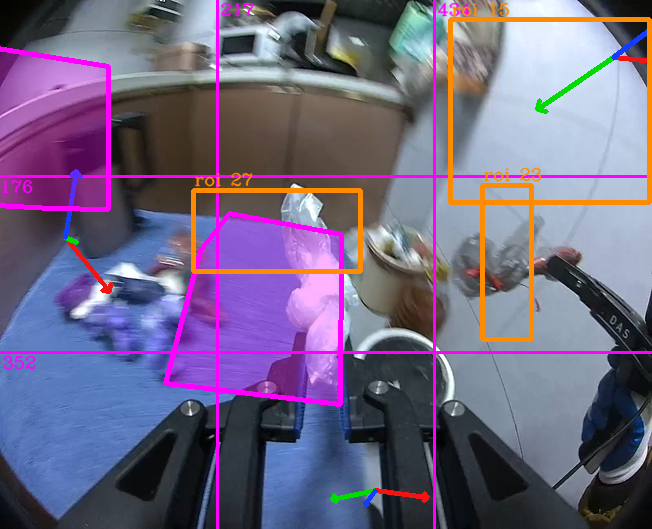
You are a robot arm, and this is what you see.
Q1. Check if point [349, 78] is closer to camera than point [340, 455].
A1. No.

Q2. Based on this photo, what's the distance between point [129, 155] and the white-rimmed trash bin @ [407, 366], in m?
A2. 0.801 m.

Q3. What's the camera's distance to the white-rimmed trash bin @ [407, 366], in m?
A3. 0.604 m.

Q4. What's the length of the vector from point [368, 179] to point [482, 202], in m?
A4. 0.535 m.

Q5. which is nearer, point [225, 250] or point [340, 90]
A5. Point [225, 250].

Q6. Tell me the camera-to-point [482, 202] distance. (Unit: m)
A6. 0.608 m.

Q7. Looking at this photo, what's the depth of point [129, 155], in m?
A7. 0.323 m.

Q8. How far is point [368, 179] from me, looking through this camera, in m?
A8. 1.022 m.

